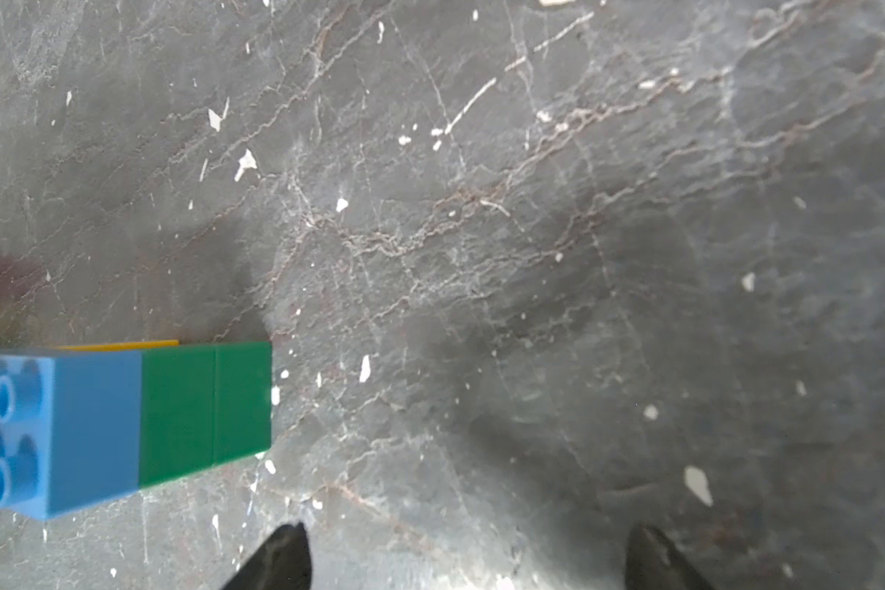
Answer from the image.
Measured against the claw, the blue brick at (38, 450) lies left.
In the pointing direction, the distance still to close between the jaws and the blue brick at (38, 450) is 1.6 centimeters.
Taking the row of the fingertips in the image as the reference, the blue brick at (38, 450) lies above it.
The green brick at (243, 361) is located 9.1 centimeters from the end effector's fingertips.
